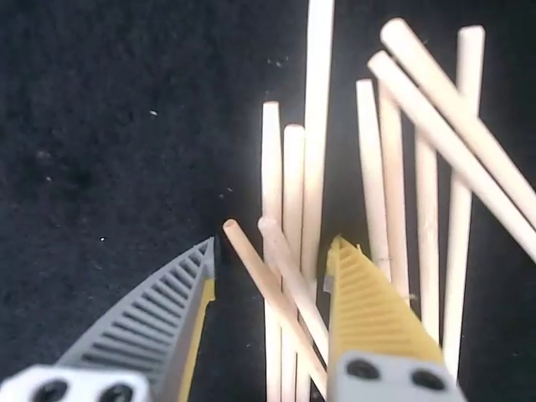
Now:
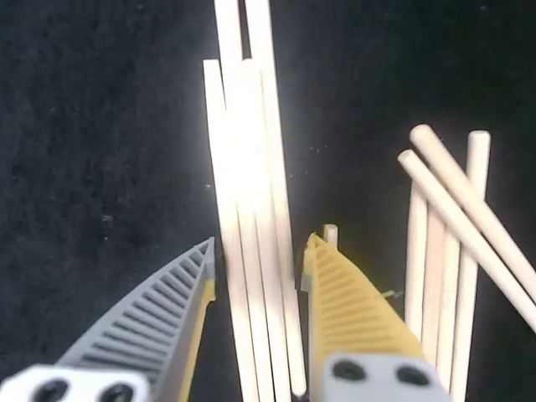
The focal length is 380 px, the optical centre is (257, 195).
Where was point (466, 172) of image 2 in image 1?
[455, 82]
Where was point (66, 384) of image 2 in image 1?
on the gripper
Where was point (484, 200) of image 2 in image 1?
[477, 116]
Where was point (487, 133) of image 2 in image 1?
[480, 28]
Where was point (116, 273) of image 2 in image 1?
[72, 214]
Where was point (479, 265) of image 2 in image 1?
[473, 194]
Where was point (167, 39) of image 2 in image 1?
out of view
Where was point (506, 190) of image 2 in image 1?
[503, 102]
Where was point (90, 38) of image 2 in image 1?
out of view
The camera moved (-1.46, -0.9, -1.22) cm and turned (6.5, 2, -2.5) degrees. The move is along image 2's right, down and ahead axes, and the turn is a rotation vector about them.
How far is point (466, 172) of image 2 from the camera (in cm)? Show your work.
In image 1: (455, 82)
Lens distortion: small
Without the rotation = (455, 82) rotated by (-6.5, -2, 2.5) degrees = (437, 137)
Disparity in y = 137 - 172 = -35 px
Pixels from centre = 137 - 195 = -58 px
Depth = (focal length * move down - pixels from centre * move ahead) / disparity = (380 * (-0.9) - (-58) * (-1.22)) / (-35) = (-342 - 70.76) / (-35) = -412.76 / (-35) = 11.8 cm
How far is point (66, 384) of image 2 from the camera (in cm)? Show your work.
In image 1: it moves with the camera, so can't triangulate
Estimated depth ~ 7.0 cm
